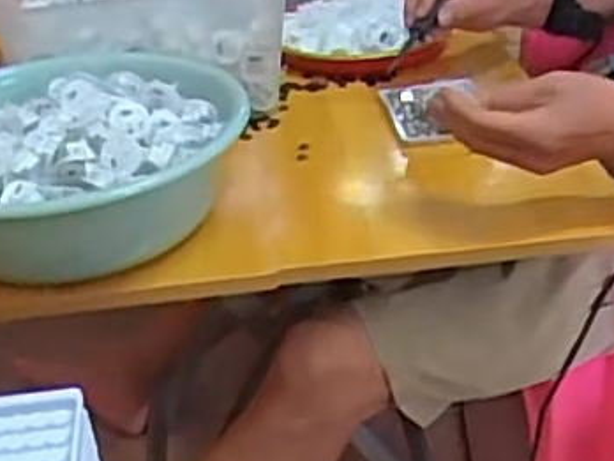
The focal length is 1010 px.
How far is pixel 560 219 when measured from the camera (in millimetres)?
876

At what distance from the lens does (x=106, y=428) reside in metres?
1.35

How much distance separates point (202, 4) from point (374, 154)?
216 mm

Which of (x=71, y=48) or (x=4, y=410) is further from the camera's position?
(x=71, y=48)

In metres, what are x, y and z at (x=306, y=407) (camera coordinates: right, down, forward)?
(-0.001, 0.158, 0.904)

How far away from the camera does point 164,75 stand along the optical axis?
34.34 inches

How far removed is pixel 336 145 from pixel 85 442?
0.47 m

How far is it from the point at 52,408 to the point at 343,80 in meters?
0.61

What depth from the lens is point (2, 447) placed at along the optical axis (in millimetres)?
542

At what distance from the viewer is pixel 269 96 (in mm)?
1019

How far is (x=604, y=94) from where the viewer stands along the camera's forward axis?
29.99 inches

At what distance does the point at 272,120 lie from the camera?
1.01 meters

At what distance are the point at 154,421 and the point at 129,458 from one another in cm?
5.8

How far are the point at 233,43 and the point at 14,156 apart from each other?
0.897ft

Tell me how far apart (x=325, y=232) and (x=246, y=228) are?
7.5cm

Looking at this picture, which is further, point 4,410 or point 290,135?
point 290,135

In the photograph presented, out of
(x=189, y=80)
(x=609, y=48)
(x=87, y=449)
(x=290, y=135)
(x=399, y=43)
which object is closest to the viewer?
(x=87, y=449)

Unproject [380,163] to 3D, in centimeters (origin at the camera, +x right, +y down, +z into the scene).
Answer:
(6.7, -6.1, 93.5)

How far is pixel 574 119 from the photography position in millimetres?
759

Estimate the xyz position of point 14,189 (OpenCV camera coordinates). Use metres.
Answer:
(-0.219, -0.030, 0.759)

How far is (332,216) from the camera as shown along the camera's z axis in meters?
0.90

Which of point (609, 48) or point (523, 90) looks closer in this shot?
point (523, 90)

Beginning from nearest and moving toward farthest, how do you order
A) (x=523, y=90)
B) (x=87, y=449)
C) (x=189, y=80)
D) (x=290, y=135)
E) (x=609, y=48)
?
(x=87, y=449) < (x=523, y=90) < (x=189, y=80) < (x=290, y=135) < (x=609, y=48)
